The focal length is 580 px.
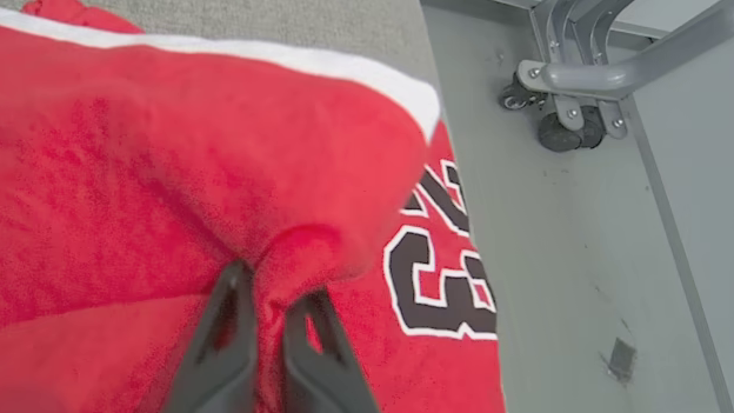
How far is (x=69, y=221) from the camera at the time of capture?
0.391ft

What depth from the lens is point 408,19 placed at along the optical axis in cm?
32.7

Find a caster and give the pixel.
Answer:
(555,132)

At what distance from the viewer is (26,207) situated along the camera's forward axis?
0.120 m

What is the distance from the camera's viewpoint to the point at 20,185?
0.397ft

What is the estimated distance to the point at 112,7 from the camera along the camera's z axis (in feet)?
0.720

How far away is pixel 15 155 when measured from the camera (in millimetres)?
123
